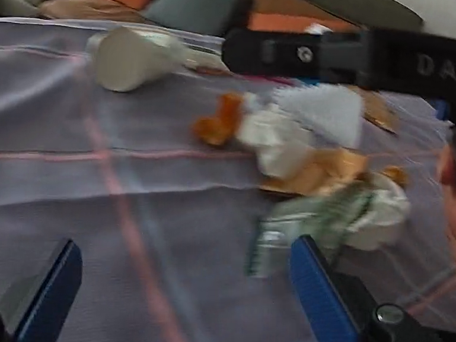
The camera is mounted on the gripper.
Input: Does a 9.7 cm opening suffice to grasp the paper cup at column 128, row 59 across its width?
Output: yes
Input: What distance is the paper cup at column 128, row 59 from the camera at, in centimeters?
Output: 28.2 cm
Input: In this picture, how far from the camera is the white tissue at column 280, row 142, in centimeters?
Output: 24.3 cm
